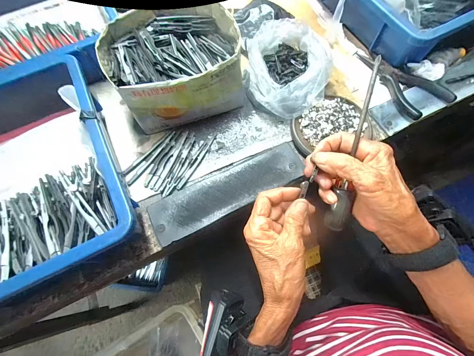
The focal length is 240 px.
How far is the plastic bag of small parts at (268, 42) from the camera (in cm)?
36.5
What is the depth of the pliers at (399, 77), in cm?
38.0
